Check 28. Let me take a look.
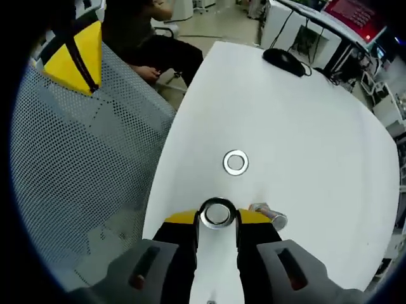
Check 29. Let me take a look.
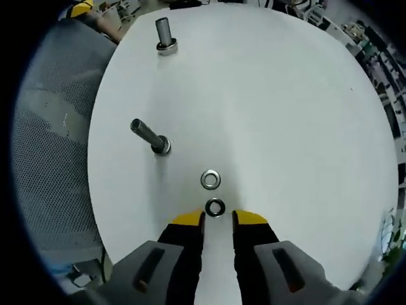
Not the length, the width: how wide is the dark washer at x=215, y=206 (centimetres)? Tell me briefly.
2.1 cm wide.
